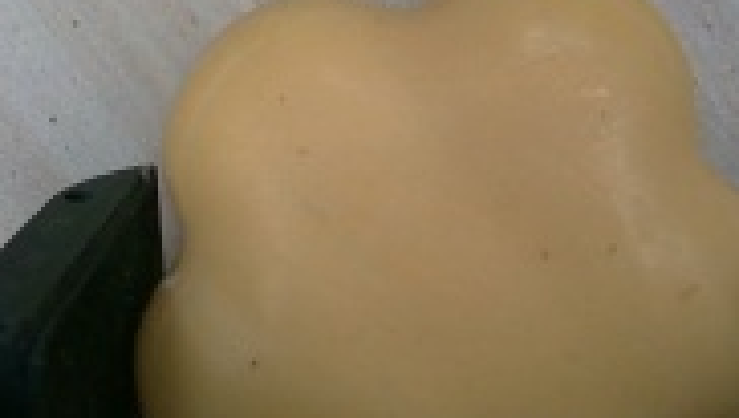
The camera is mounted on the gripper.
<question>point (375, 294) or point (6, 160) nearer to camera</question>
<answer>Point (375, 294)</answer>
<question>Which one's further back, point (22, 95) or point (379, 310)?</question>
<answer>Point (22, 95)</answer>
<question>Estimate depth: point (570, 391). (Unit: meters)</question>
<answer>Around 0.072 m</answer>
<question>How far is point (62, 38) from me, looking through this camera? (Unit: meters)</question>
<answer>Around 0.109 m</answer>
